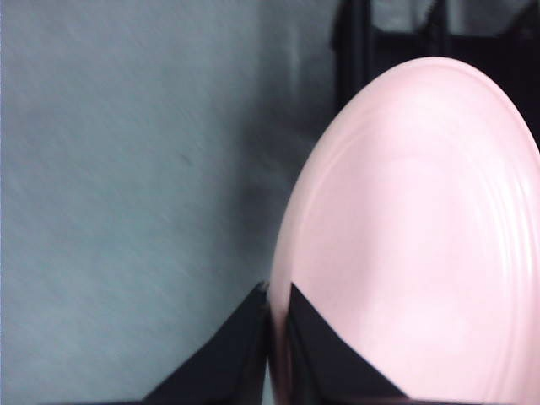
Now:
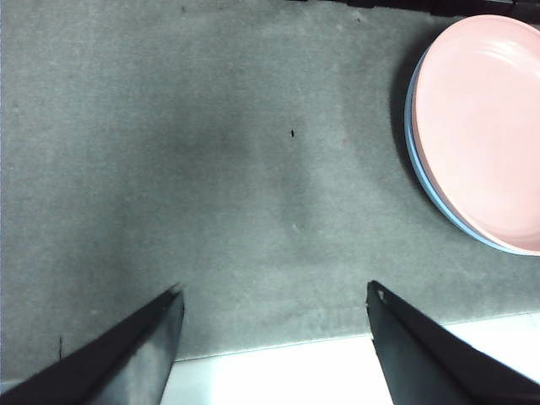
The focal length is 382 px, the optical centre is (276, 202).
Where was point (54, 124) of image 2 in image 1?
[165, 268]
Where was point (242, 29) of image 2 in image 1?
hidden
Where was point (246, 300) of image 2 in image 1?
out of view
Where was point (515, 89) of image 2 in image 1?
out of view
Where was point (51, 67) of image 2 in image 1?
[165, 221]
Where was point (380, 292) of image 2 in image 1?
on the gripper
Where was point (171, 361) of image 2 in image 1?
on the gripper
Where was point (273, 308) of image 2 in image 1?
out of view
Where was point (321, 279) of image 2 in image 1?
out of view
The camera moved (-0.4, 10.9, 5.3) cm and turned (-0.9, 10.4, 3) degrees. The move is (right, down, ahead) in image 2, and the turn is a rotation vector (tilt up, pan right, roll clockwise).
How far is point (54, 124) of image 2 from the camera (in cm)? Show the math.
In image 1: (165, 268)
Lens distortion: small
Without the rotation = (165, 268) rotated by (0.9, -10.4, -3) degrees = (89, 274)
Shift in y = 274 − 124 = 150 px
Pixels from centre = 274 − 202 = 72 px
Depth = (focal length × move down − pixels from centre × move ahead) ÷ shift = (382 × 10.9 − 72 × 5.3) ÷ 150 = (4163.8 − 381.6) ÷ 150 = 3782.2 ÷ 150 = 25.2 cm
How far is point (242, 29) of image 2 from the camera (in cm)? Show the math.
In image 1: hidden, so can't triangulate
Depth by eye ≈ 29.9 cm
